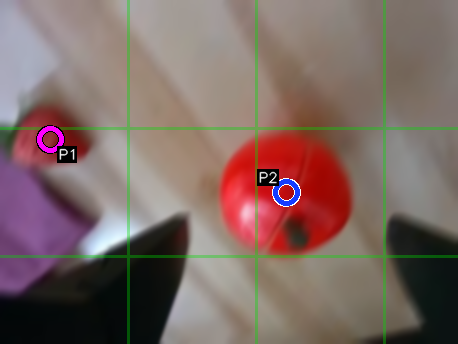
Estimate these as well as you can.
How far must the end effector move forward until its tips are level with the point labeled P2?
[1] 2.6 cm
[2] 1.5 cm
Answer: [1]
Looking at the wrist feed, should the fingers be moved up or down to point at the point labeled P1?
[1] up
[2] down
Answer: [1]
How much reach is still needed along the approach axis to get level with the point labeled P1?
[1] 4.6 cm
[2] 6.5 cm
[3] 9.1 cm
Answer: [2]
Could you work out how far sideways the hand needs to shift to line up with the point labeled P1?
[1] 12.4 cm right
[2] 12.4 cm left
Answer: [2]
